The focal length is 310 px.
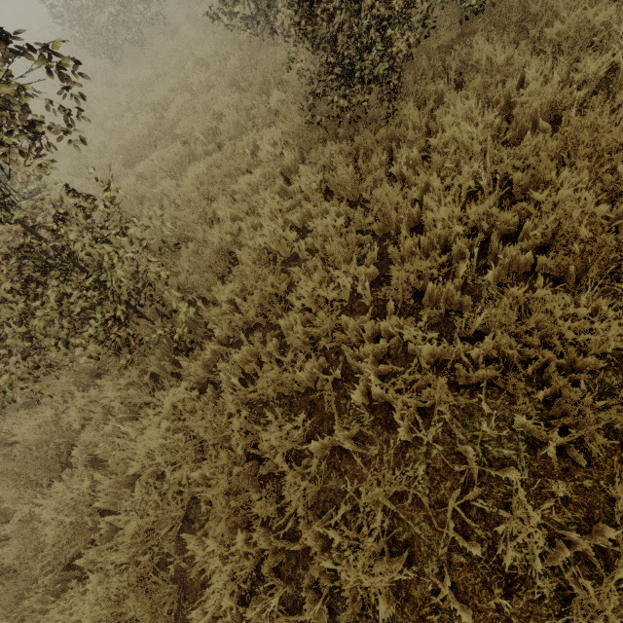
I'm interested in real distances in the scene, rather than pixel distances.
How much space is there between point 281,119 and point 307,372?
540cm

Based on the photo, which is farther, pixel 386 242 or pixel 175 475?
pixel 386 242

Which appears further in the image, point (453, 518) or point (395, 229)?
point (395, 229)

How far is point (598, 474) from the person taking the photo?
237 cm

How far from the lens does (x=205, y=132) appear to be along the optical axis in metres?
6.95

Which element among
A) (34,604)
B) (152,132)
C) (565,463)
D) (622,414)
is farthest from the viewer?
(152,132)

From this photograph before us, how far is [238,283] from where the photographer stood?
4.36 meters

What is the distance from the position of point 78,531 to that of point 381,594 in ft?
10.6

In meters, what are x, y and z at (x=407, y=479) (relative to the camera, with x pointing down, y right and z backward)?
(1.51, 0.86, -2.79)

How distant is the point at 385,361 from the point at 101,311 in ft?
9.79

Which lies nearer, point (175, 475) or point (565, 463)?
point (565, 463)

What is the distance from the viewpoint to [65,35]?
16.7m

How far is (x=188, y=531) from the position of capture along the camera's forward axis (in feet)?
10.7

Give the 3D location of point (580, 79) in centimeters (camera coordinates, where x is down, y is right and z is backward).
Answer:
(-285, 330, -382)

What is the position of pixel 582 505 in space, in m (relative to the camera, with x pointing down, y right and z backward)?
(1.45, 2.02, -2.32)

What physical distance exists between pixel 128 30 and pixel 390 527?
17.7 meters

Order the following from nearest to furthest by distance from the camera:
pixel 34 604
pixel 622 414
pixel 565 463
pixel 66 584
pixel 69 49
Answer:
pixel 622 414
pixel 565 463
pixel 34 604
pixel 66 584
pixel 69 49

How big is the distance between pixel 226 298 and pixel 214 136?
15.5ft

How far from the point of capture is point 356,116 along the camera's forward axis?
164 inches

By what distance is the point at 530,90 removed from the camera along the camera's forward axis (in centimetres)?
392

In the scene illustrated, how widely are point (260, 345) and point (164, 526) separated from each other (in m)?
2.07

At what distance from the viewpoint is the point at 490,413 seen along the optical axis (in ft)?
9.20

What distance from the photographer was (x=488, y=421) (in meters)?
2.78
